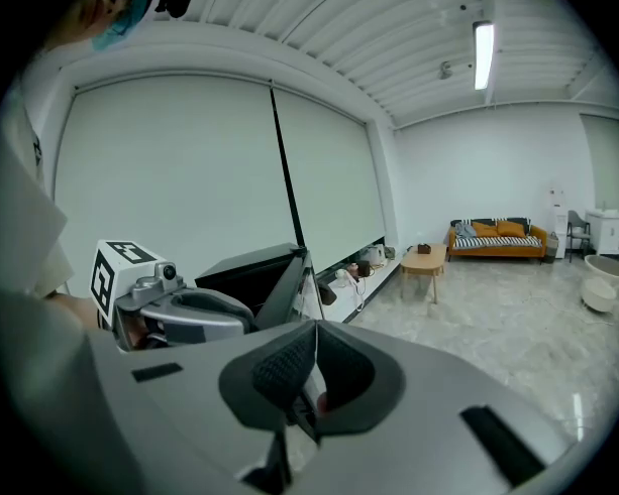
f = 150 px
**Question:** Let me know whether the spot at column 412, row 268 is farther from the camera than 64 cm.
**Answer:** Yes

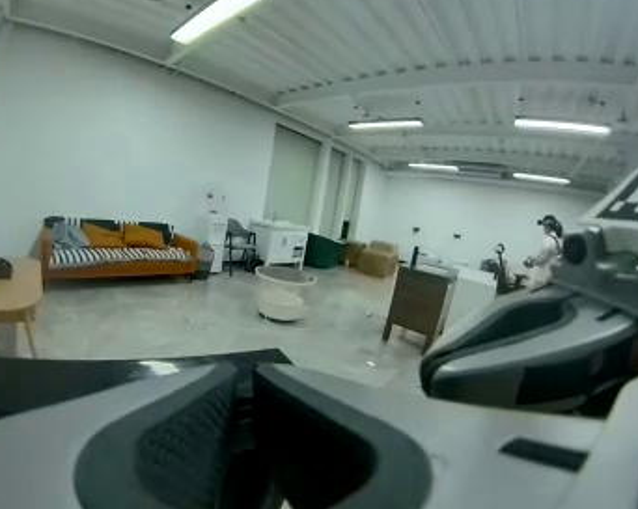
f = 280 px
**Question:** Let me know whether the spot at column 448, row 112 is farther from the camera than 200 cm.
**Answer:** Yes

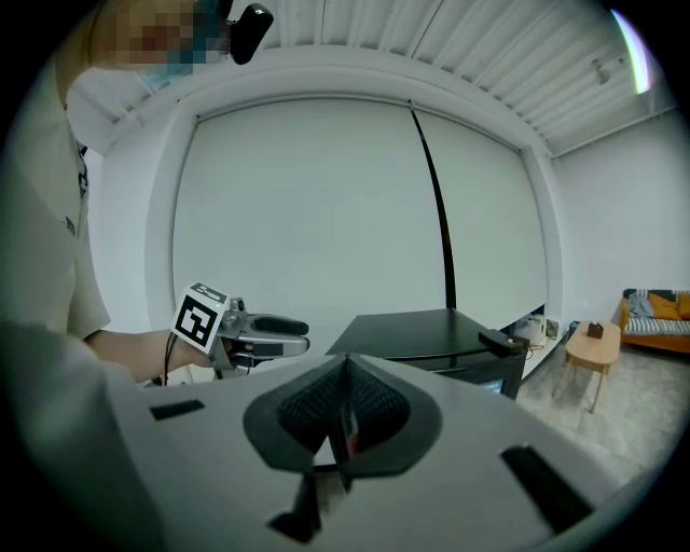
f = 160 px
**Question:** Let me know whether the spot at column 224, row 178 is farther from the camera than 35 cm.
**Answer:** Yes

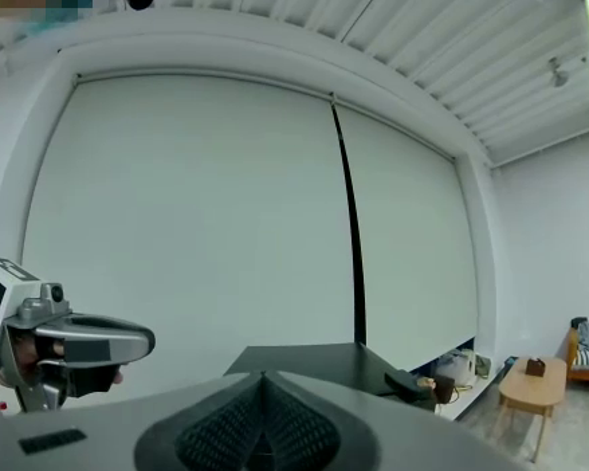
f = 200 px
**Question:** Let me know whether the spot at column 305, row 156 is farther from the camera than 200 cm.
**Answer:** No

